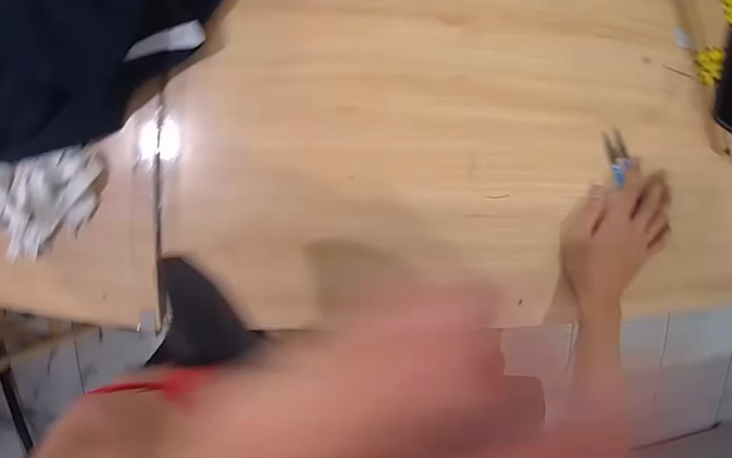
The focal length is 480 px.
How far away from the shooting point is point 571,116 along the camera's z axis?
0.522m

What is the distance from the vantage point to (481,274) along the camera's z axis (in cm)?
52.5

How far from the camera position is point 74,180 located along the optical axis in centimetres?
48.2

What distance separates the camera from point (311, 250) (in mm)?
516

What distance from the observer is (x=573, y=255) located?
533 millimetres

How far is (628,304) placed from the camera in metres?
0.573

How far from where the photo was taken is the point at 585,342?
50.7 centimetres

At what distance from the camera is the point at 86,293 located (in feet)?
1.697

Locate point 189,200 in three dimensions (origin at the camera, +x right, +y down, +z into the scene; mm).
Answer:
(-199, -28, 512)

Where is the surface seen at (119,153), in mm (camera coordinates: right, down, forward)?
(-287, -80, 496)

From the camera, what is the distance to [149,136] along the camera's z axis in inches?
19.62
